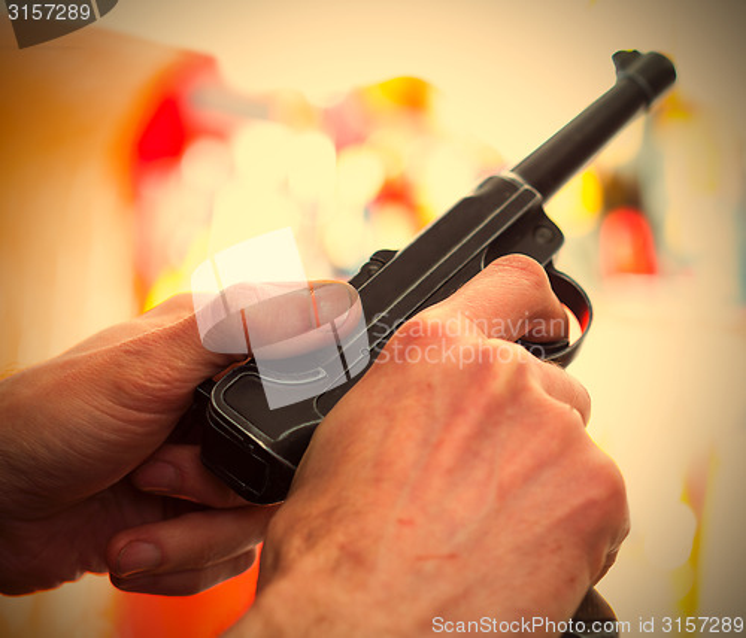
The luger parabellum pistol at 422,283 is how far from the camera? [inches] 11.4 in
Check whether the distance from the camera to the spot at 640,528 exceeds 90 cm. No
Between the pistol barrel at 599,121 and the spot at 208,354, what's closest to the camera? The spot at 208,354
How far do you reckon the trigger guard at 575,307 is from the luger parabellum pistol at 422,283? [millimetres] 66 mm
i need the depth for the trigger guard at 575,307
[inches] 12.8 in
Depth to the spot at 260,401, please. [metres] 0.263 m
